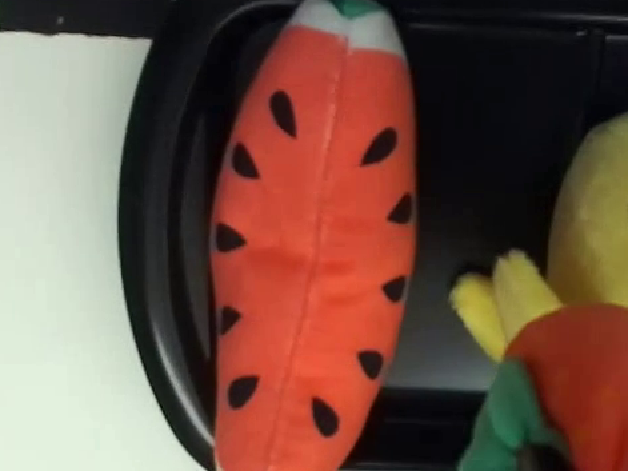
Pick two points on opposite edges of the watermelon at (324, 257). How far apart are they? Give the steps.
True size ≈ 5.5 cm
Edge pixels: (210, 257), (414, 257)
Size in the image = 414 - 210 = 204 px
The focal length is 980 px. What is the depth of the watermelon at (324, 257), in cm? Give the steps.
Depth = focal length · true size / size in the image = 980 · 5.5 / 204 = 26.4 cm
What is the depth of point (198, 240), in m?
0.283
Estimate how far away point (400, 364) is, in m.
0.315
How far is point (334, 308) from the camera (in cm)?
25.3
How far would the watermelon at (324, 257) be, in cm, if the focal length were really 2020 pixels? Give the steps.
Depth = focal length · true size / size in the image = 2020 · 5.5 / 204 = 54.5 cm
